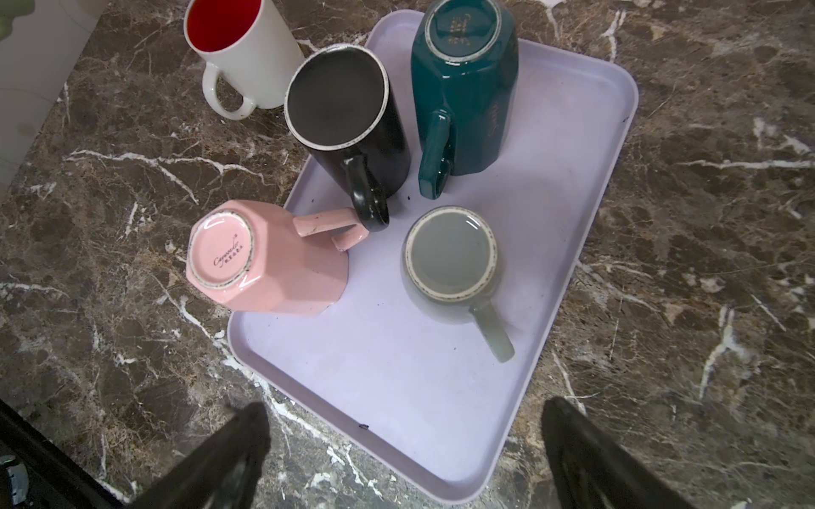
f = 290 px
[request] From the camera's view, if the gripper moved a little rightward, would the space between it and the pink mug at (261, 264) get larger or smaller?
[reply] Larger.
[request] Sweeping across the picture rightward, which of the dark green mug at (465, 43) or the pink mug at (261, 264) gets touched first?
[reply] The pink mug.
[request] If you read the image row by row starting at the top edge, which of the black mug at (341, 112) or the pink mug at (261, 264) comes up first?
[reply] The black mug.
